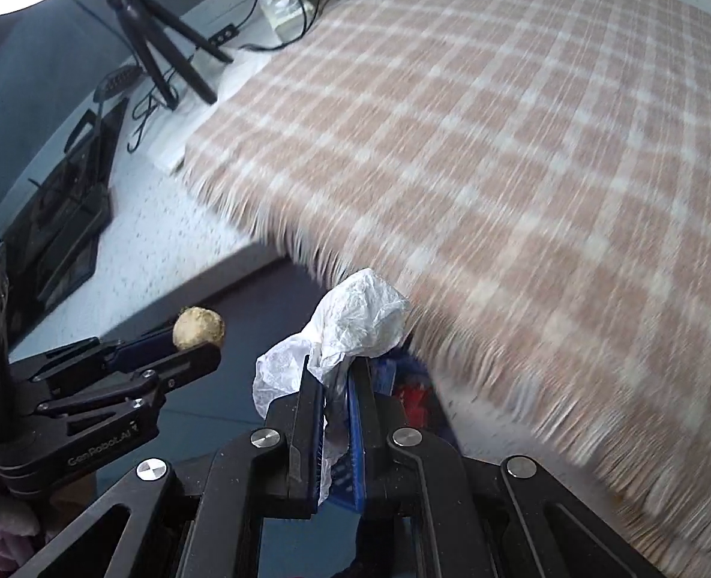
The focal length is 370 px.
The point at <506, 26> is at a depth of 0.243 metres.
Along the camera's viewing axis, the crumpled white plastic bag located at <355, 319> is 0.135 metres out.
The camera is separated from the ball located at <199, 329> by 0.212 metres.
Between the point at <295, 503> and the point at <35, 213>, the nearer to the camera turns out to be the point at <295, 503>.
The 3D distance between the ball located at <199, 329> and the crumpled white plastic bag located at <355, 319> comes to 0.124 metres.
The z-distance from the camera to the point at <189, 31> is 0.321 metres.
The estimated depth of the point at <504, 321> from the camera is 0.150 metres.
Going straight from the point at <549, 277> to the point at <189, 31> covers 0.438 metres.
